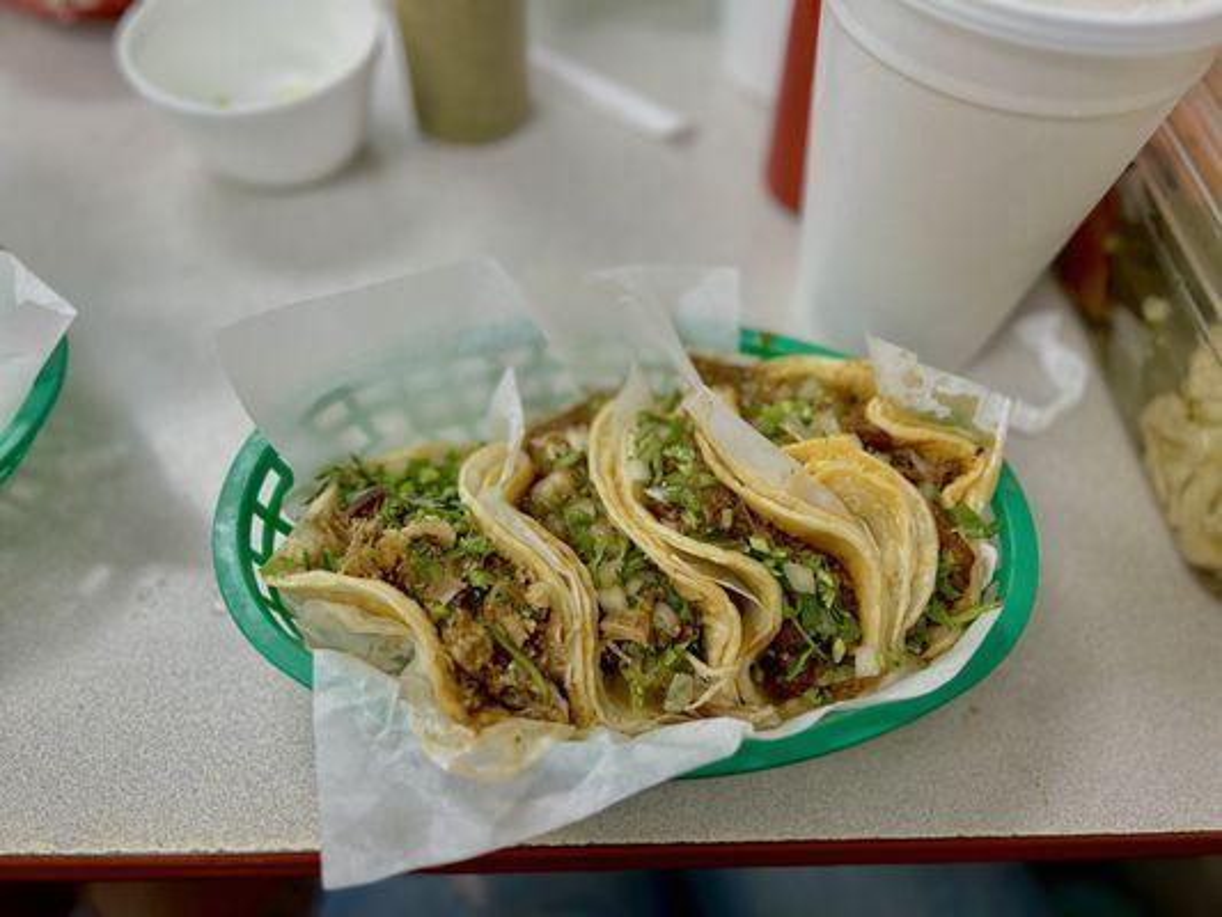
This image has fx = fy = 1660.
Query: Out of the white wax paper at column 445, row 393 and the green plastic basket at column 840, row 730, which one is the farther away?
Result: white wax paper
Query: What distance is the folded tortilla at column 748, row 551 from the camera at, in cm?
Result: 47.0
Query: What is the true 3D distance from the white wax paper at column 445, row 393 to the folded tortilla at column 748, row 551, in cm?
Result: 11.7
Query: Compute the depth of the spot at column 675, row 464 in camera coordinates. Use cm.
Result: 49.3
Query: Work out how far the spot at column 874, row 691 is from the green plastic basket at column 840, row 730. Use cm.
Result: 2.0
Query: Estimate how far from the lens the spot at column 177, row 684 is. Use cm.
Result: 49.5
